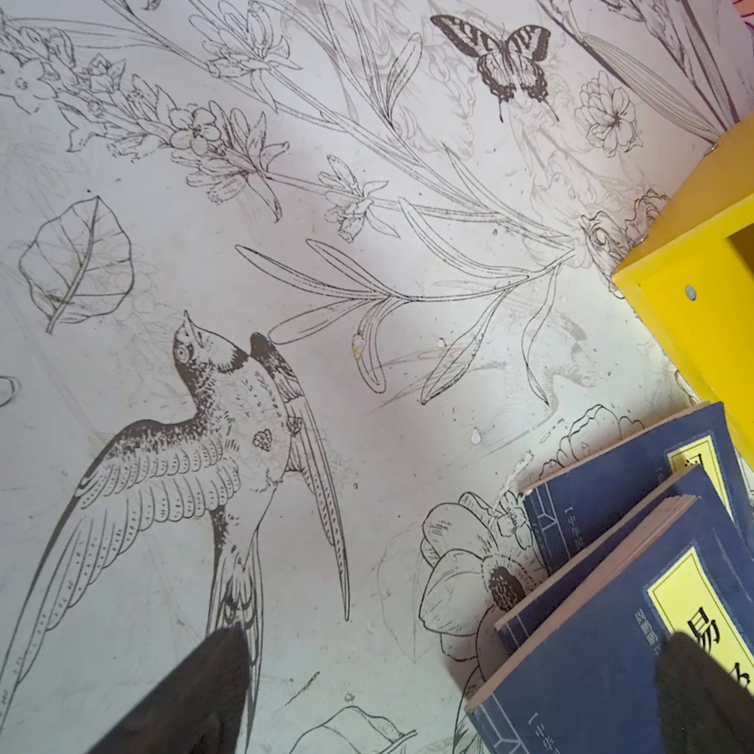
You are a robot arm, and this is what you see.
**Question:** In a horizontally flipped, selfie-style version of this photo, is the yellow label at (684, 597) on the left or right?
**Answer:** left

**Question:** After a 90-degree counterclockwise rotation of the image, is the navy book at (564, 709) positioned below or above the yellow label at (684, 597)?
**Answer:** below

